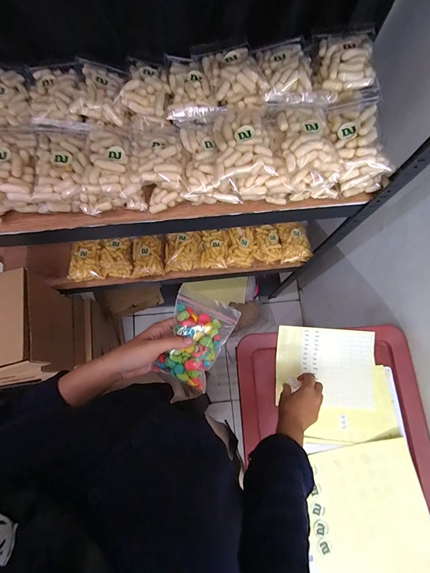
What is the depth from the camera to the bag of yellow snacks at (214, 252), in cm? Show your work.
Edges: (214, 230), (214, 269)
Actual size across the view ≈ 11.0 cm
Size in pixels = 269 − 230 = 39 px
Focal length ≈ 280 px
Depth = focal length × actual size ÷ size in pixels = 280 × 11.0 ÷ 39 = 79.0 cm
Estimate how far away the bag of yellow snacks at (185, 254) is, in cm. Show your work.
Edges: (182, 232), (182, 271)
Actual size across the view ≈ 11.0 cm
Size in pixels = 271 − 232 = 39 px
Depth = focal length × actual size ÷ size in pixels = 280 × 11.0 ÷ 39 = 79.0 cm
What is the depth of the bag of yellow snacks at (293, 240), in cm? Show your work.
Edges: (291, 222), (296, 263)
Actual size across the view ≈ 11.7 cm
Size in pixels = √((296 − 291)² + (263 − 222)²) = 41 px
Depth = focal length × actual size ÷ size in pixels = 280 × 11.7 ÷ 41 = 79.9 cm
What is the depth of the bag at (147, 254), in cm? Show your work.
Edges: (147, 236), (147, 277)
Actual size across the view ≈ 11.5 cm
Size in pixels = 277 − 236 = 41 px
Depth = focal length × actual size ÷ size in pixels = 280 × 11.5 ÷ 41 = 78.5 cm
